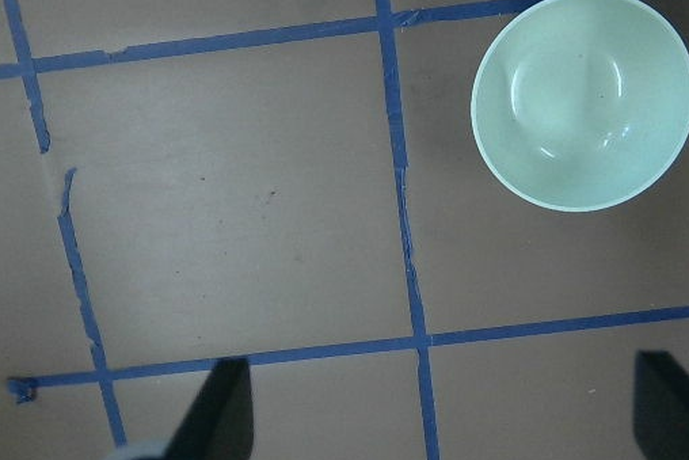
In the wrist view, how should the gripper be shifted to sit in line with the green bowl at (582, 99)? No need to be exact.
right: 12 cm, up: 6 cm
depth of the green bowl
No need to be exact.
around 43 cm
